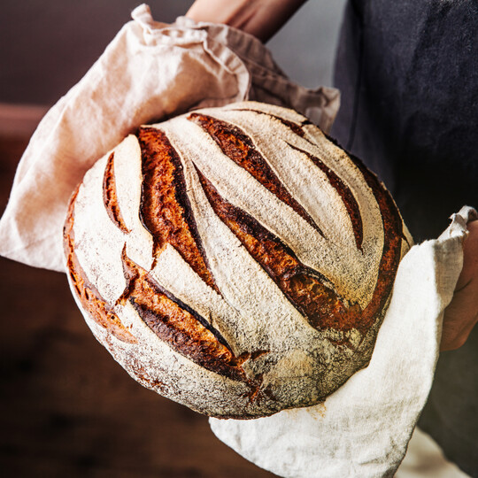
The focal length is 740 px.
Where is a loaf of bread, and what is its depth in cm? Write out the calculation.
Pixel: (234, 258)
Edges: (66, 219), (388, 296)
Span in the image = √((388 − 66)² + (296 − 219)²) = 331 px
True span ≈ 23.5 cm
Distance = focal length × true span ÷ span in the image = 740 × 23.5 ÷ 331 = 52.5 cm
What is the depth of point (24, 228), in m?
0.622
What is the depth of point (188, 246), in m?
0.518
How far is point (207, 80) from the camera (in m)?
0.635
